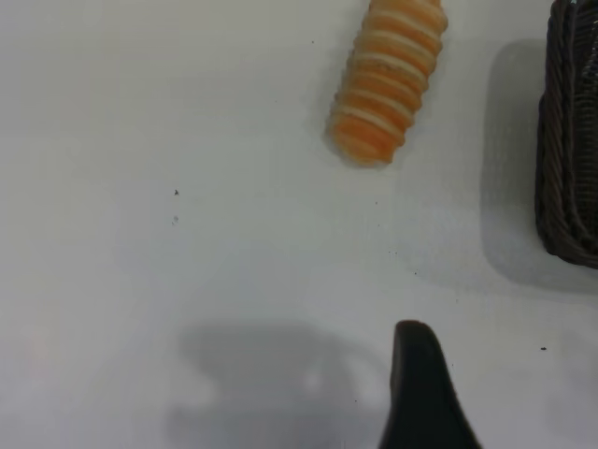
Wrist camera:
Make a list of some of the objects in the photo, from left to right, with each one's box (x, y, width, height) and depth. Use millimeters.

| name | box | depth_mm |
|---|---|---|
| spiral bread roll | [329, 0, 119, 165] | 418 |
| dark brown wicker basket | [535, 0, 63, 268] | 347 |

